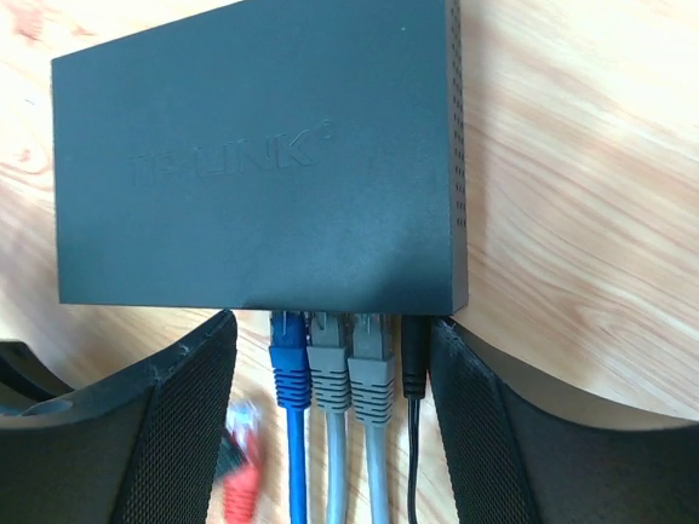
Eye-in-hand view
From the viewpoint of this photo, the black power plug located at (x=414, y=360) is 14.2 cm away.
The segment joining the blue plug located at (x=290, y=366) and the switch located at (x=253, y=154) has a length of 6.9 cm.
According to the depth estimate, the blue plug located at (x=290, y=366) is 15.4 cm from the camera.
